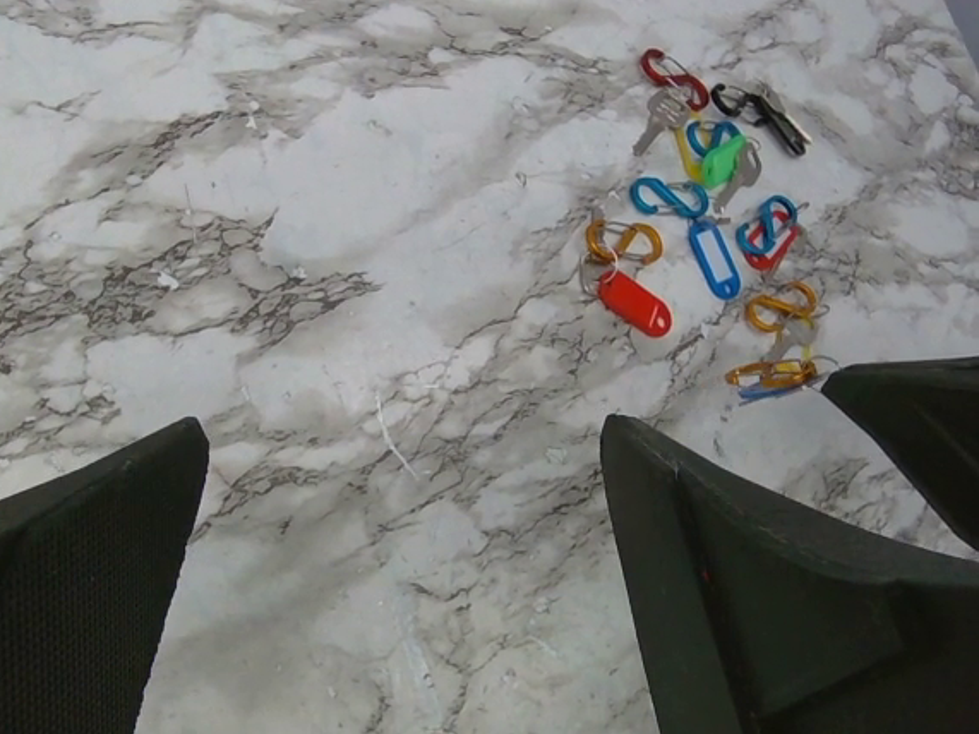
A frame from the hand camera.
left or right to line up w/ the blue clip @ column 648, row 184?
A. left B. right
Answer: B.
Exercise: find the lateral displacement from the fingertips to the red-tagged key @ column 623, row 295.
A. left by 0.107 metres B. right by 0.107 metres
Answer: B.
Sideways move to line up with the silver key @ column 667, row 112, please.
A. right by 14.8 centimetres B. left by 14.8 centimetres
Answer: A.
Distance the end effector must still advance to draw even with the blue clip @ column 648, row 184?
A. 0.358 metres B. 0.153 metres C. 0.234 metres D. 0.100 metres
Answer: C.
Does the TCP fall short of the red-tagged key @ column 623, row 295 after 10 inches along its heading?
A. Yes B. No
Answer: B.
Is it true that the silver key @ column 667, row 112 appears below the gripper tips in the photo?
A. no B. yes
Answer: A.
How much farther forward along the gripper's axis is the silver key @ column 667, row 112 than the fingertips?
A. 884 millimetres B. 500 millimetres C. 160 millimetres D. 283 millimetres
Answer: D.
